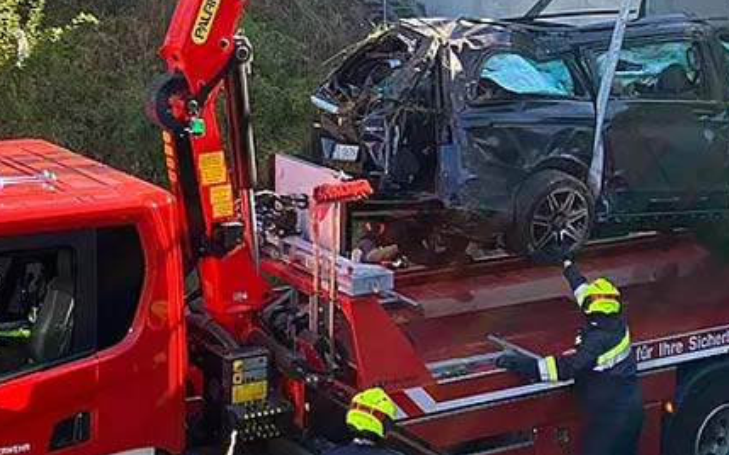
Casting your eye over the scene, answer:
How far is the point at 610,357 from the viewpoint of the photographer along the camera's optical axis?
6823 millimetres

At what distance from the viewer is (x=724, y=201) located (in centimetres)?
863

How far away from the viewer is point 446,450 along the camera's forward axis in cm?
675

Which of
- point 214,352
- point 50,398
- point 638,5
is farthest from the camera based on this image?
point 638,5

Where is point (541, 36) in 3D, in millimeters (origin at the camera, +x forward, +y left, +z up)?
(8292, -1182, 1279)

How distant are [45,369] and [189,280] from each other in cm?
124

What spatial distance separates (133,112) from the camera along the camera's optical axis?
1287 cm

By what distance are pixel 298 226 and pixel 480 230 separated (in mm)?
1237

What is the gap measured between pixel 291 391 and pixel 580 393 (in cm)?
169

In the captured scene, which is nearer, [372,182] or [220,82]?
[220,82]

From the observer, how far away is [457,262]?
26.6 feet

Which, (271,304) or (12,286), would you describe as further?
(271,304)

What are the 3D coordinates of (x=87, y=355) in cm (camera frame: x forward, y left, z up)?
(557, 124, -57)

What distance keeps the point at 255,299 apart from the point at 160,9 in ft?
29.2

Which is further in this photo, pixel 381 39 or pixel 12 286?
pixel 381 39

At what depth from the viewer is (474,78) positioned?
785 centimetres

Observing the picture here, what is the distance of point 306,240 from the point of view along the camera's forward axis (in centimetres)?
725

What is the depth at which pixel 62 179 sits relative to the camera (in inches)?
238

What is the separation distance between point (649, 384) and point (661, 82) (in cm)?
222

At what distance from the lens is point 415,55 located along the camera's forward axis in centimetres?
789

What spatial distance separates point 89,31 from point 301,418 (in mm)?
8794

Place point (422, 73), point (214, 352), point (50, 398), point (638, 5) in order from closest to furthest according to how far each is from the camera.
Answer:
1. point (50, 398)
2. point (214, 352)
3. point (422, 73)
4. point (638, 5)

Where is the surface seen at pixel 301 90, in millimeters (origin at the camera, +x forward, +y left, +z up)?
(13892, 704, 1531)
